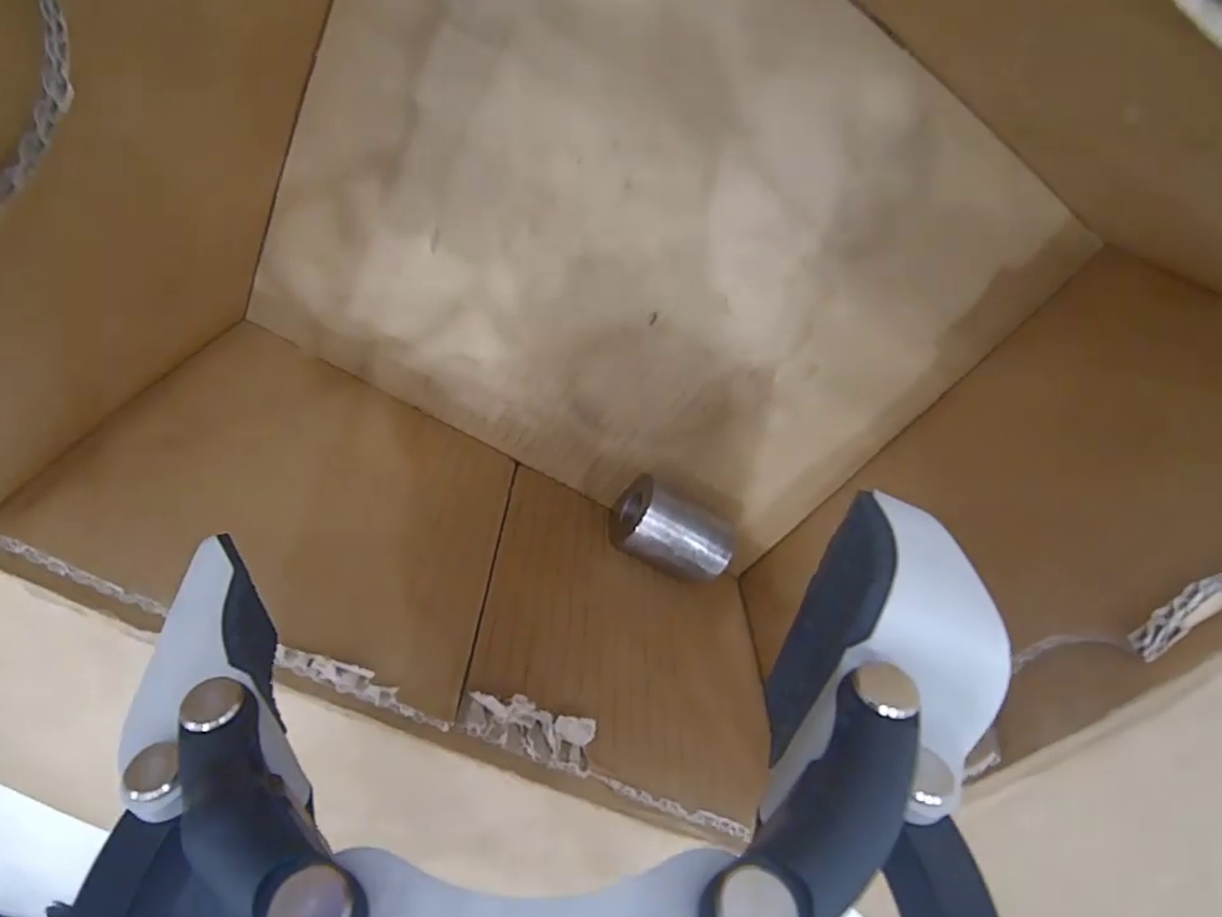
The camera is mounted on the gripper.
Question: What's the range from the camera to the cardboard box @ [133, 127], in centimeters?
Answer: Around 14.2 cm.

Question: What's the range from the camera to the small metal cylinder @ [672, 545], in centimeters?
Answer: Around 28.4 cm.

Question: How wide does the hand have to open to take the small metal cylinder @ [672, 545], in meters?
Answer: About 0.036 m, judging by the image.

